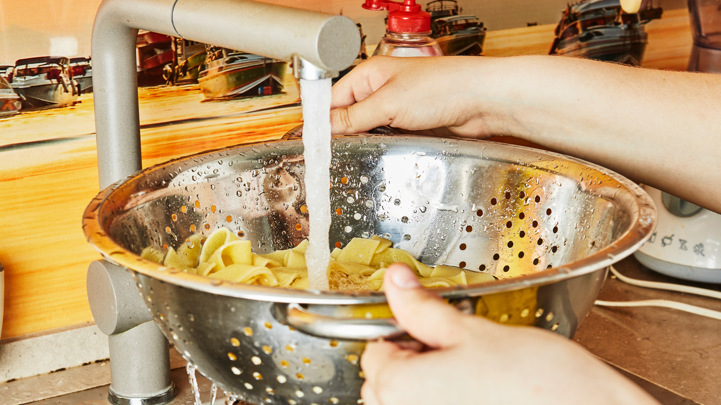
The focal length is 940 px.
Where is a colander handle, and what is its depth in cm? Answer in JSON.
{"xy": [335, 324], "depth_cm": 39.5}
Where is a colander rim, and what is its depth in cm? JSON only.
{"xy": [355, 298], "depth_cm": 39.0}
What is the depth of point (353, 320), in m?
0.394
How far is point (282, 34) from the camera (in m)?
0.426
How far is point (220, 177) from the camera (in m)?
0.585
